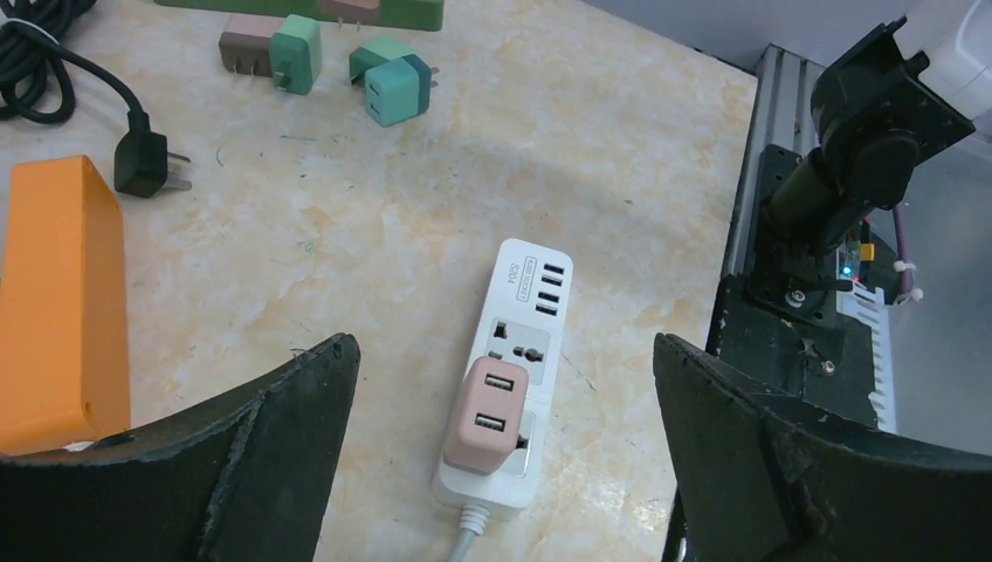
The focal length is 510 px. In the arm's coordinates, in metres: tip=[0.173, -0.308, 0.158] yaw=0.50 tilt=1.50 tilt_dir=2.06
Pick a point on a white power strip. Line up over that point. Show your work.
White power strip: pixel (522, 322)
Going straight down, the gripper lands at: (475, 428)
Error right in the image: about 0.029 m
Error up in the image: about 0.078 m
Image right, in the arm's axes = (cos(yaw), sin(yaw)) = (cos(0.50), sin(0.50)) = (0.878, 0.479)
Image up, in the arm's axes = (-sin(yaw), cos(yaw)) = (-0.479, 0.878)
Move = error right * image right + error up * image up = 0.029 * (0.878, 0.479) + 0.078 * (-0.479, 0.878) = (-0.012, 0.082) m
Goal = tip + move = (0.173, -0.308) + (-0.012, 0.082) = (0.161, -0.226) m
Length of the move = sqrt((-0.012)^2 + 0.082^2) = 0.083 m
Already lined up (within 0.02 m)? 0.083 >= 0.02, so no
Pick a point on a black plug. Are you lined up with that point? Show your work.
Black plug: pixel (150, 169)
Going straight down, the gripper lands at: (475, 428)
Error right in the image: about -0.197 m
Error up in the image: about 0.157 m
Image right, in the arm's axes = (cos(yaw), sin(yaw)) = (cos(0.50), sin(0.50)) = (0.878, 0.479)
Image up, in the arm's axes = (-sin(yaw), cos(yaw)) = (-0.479, 0.878)
Move = error right * image right + error up * image up = -0.197 * (0.878, 0.479) + 0.157 * (-0.479, 0.878) = (-0.248, 0.043) m
Goal = tip + move = (0.173, -0.308) + (-0.248, 0.043) = (-0.075, -0.265) m
Length of the move = sqrt((-0.248)^2 + 0.043^2) = 0.252 m
Lined up (within 0.02 m)? 0.252 >= 0.02, so no
